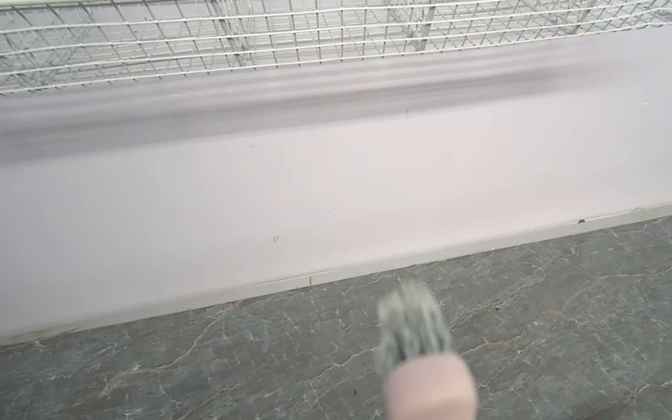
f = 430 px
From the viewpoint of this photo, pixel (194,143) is 44.1 cm away.
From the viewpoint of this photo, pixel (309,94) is 42.6 cm away.
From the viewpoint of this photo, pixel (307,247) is 51.1 cm away.
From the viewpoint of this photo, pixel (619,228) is 48.7 cm away.
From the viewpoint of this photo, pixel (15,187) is 44.8 cm away.
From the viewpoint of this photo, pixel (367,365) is 39.8 cm away.
